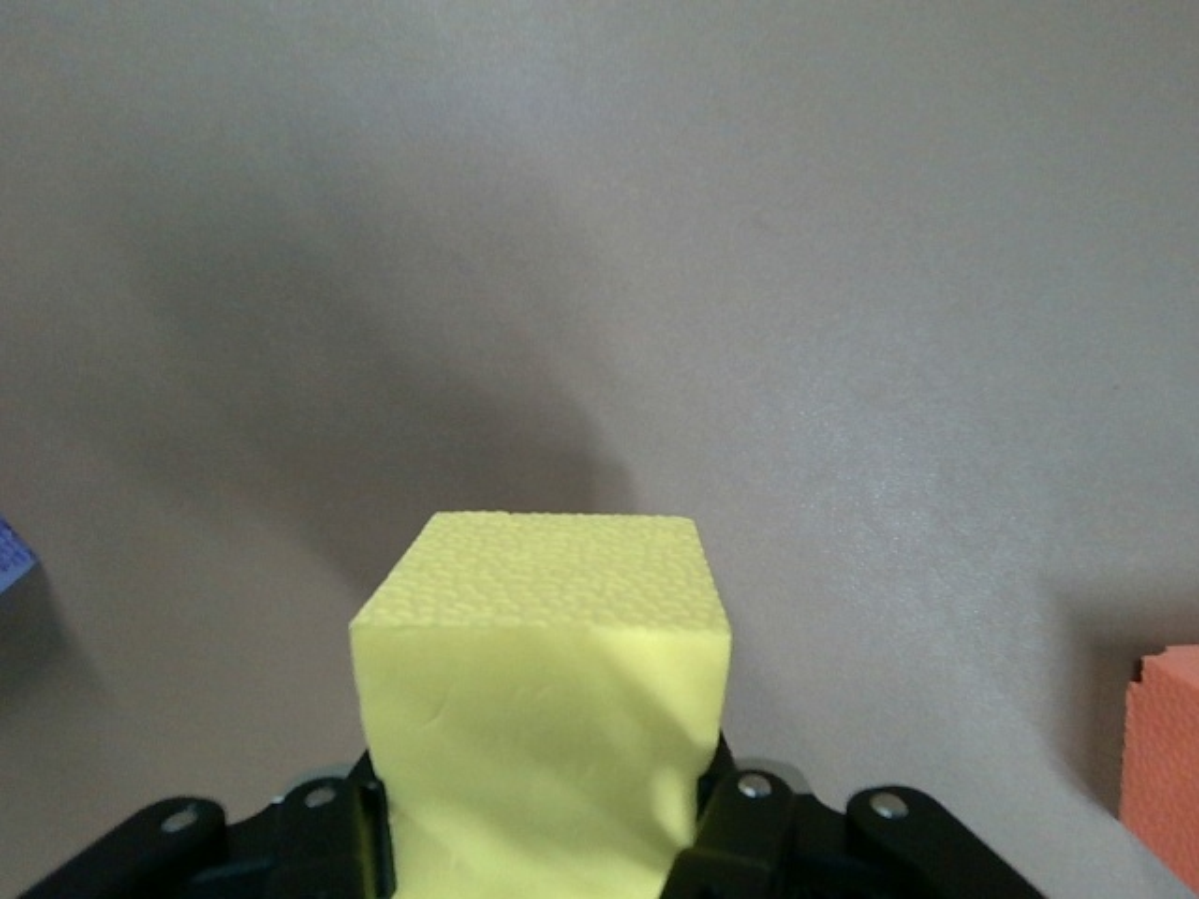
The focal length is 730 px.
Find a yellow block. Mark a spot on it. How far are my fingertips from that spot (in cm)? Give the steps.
Where the fingertips would meet: at (556, 716), depth: about 16.4 cm
Yellow block: at (544, 654), depth: about 11.2 cm
Forward = object depth - fingertip depth = 11.2 - 16.4 = -5.2 cm
Right of the fingertips: about 0.2 cm
Down from the fingertips: about -2.9 cm
Straight-line distance = sqrt(forward^2 + right^2 + down^2) = sqrt((-5.2)^2 + 0.2^2 + (-2.9)^2) = 6.0 cm
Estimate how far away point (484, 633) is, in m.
0.111
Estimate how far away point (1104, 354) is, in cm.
20.5
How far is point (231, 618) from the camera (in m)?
0.229
